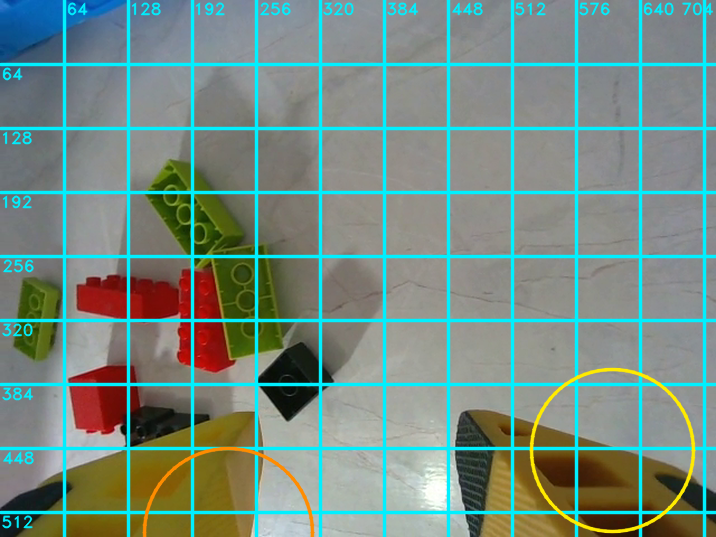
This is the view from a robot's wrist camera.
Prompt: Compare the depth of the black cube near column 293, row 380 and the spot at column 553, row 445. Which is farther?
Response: The more distant is the black cube near column 293, row 380.

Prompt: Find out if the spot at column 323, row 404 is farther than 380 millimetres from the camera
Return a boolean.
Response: False

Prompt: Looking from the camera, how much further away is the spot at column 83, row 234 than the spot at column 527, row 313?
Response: Around 121 millimetres deeper.

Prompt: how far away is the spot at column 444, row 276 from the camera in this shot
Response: Around 236 millimetres.

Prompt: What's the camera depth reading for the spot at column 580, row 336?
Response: Roughly 213 millimetres.

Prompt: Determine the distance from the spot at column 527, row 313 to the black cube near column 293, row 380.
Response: Best guess: 133 millimetres.

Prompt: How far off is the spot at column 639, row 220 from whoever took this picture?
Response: Its depth is about 199 millimetres.

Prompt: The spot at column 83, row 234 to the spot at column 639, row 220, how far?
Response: The distance is about 372 millimetres.

